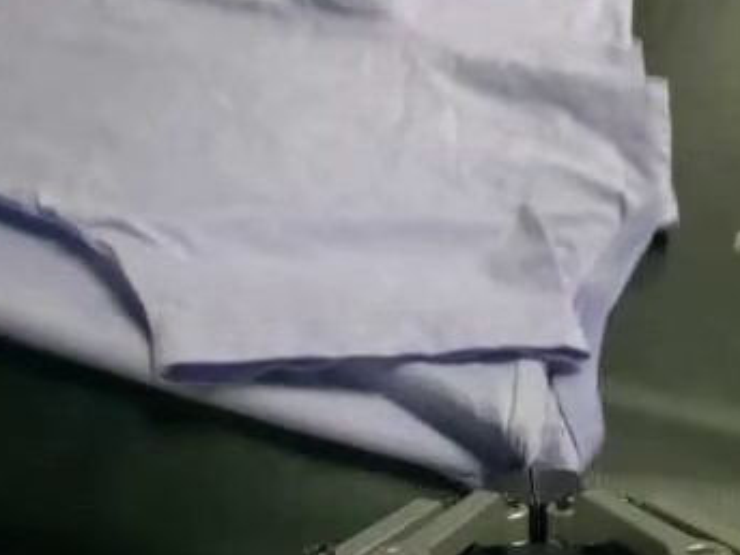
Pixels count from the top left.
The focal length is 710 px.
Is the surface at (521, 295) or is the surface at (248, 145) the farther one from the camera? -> The surface at (248, 145).
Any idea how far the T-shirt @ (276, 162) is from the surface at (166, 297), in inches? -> 3.6 inches.
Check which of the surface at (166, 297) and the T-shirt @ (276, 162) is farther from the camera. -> The T-shirt @ (276, 162).
